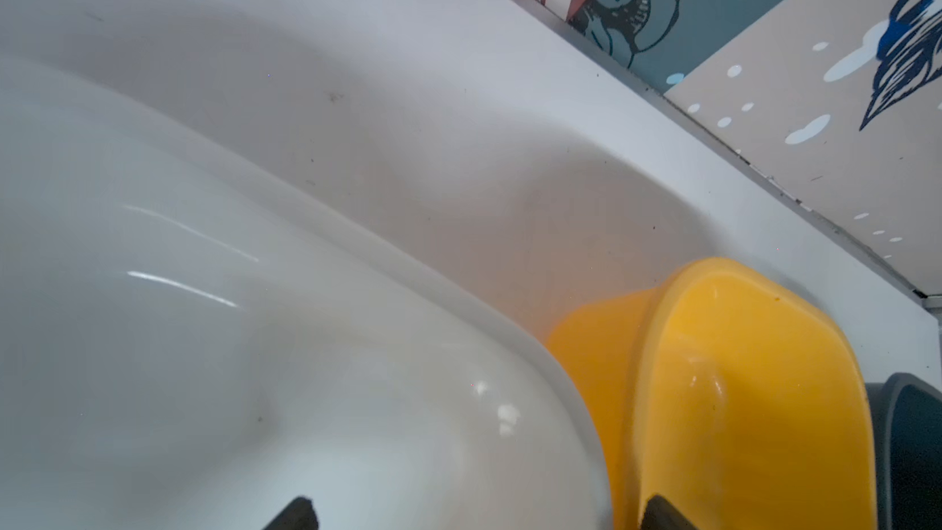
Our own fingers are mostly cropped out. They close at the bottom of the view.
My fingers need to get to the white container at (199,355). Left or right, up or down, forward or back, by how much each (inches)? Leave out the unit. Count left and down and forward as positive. 3.0, -1.0, 1.1
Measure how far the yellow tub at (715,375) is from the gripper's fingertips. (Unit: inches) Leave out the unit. 6.6
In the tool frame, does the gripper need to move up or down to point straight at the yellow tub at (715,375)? down
